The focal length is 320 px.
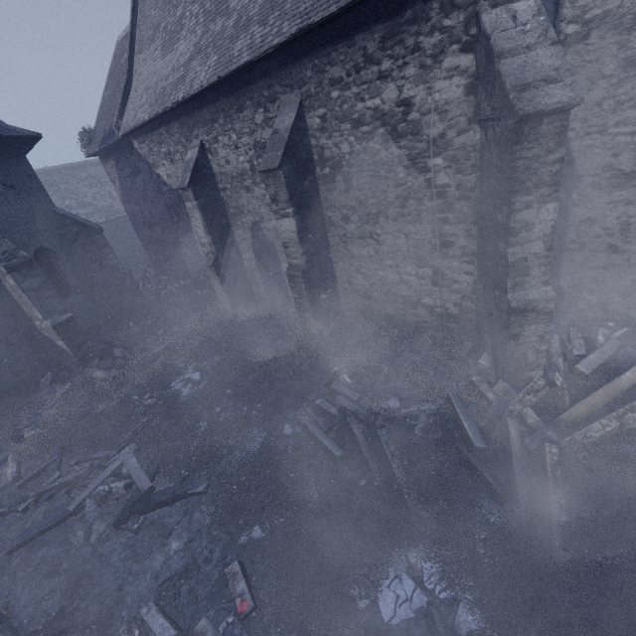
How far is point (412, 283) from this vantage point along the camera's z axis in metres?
7.57

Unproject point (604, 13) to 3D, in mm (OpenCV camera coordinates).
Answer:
(4835, -5137, 5363)

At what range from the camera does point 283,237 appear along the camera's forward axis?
8.02 metres

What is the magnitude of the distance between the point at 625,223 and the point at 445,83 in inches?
188

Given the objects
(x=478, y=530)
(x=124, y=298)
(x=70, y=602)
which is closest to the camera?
(x=478, y=530)

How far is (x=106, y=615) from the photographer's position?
4453 millimetres

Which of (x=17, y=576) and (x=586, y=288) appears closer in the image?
(x=17, y=576)

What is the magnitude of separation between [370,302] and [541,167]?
5.07 meters

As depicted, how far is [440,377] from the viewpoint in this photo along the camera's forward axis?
21.9 ft

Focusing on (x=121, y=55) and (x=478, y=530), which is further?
(x=121, y=55)

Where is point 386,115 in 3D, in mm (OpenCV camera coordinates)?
(1304, -3873, 6090)

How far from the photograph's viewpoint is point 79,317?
11.5m

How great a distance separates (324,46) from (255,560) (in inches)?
355

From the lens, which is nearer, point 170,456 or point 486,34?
point 486,34

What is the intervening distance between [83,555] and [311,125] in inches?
364

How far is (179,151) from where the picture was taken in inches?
428

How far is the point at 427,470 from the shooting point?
4.94 meters

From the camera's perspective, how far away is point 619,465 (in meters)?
4.52

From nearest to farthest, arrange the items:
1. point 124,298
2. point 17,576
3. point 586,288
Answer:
point 17,576 → point 586,288 → point 124,298

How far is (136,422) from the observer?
25.2 ft

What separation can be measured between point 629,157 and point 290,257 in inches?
280

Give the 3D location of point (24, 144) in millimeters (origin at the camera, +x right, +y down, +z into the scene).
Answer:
(-10547, -6228, 11422)

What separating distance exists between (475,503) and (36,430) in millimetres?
10223
